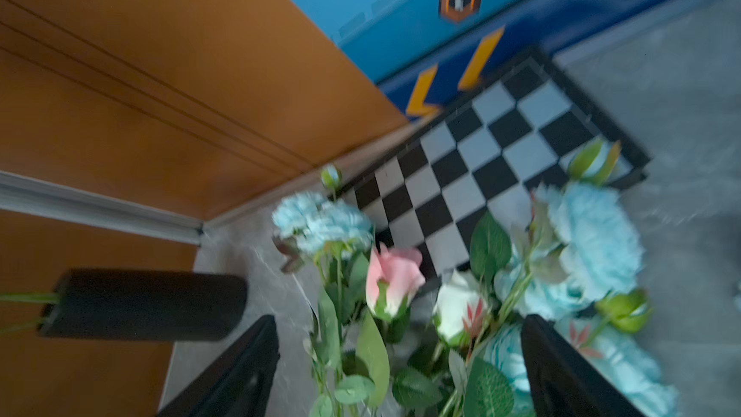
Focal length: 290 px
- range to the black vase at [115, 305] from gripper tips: 44 cm
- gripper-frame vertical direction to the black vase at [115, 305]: down
